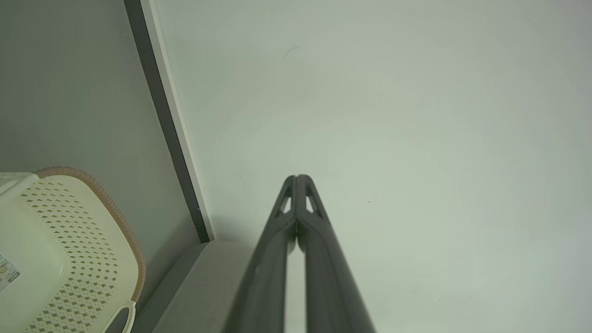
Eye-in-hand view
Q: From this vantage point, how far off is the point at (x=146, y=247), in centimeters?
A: 59.0
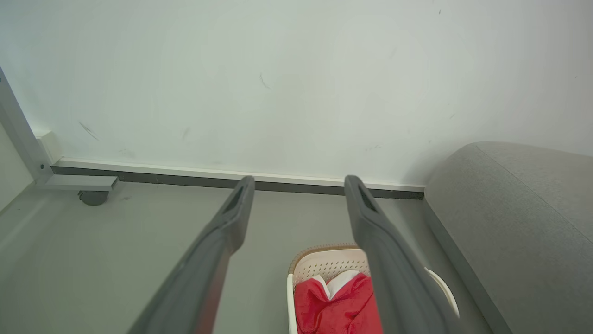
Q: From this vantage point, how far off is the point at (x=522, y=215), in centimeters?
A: 44.6
